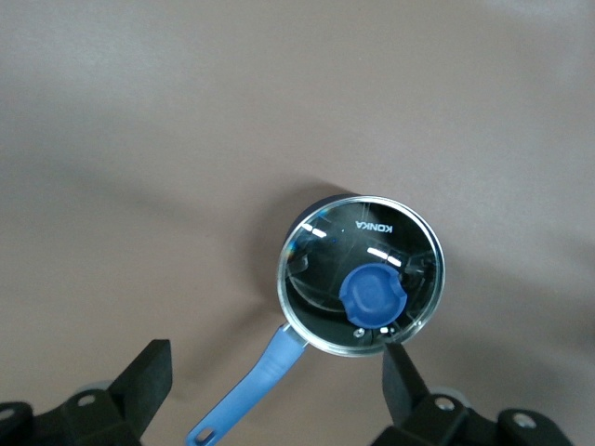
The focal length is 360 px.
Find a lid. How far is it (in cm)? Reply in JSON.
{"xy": [360, 273], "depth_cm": 31.5}
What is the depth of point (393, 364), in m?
0.132
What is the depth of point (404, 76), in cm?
41.0
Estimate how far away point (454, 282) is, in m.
0.461
